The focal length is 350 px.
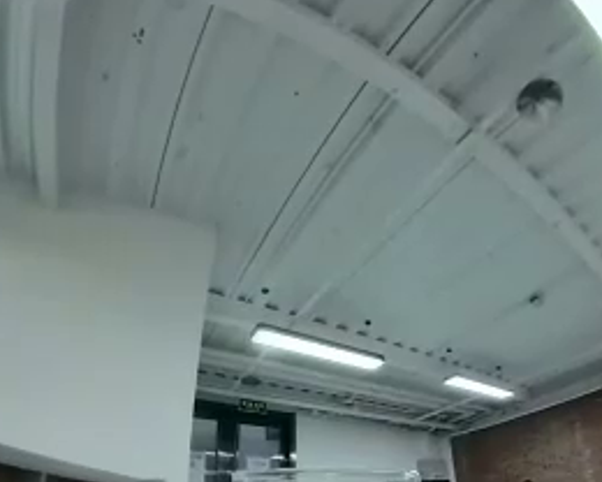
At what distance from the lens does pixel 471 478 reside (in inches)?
162.47

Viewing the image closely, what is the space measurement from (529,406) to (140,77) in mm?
5543

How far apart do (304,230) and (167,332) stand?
1.10 metres

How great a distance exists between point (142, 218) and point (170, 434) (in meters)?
1.28

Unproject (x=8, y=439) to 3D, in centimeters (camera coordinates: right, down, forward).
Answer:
(-121.8, 67.1, 103.1)

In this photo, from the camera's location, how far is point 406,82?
1.50m

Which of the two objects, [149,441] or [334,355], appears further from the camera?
[334,355]

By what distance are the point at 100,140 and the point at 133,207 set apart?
1.436 ft

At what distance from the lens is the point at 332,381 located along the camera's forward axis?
3.77 m

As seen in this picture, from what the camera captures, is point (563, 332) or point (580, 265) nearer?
point (580, 265)

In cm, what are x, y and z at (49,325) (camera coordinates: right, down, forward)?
(-117.2, 30.2, 143.3)

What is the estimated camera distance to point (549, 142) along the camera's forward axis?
5.958 feet

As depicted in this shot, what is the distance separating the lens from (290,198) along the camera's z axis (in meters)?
2.19

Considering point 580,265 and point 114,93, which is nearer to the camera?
point 114,93

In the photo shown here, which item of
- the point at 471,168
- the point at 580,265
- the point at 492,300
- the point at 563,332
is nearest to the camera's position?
the point at 471,168

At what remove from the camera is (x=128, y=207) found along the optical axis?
2101 mm

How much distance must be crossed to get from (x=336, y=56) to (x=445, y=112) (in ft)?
1.71

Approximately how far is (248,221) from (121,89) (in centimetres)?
103.4

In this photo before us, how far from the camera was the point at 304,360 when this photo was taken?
365.1cm

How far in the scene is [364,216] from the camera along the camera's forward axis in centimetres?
228.7

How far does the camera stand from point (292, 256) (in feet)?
8.38

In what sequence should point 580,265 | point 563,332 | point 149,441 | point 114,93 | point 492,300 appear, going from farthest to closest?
point 563,332
point 492,300
point 580,265
point 114,93
point 149,441

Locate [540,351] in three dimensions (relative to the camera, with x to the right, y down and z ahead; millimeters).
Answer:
(2858, 1095, 3525)
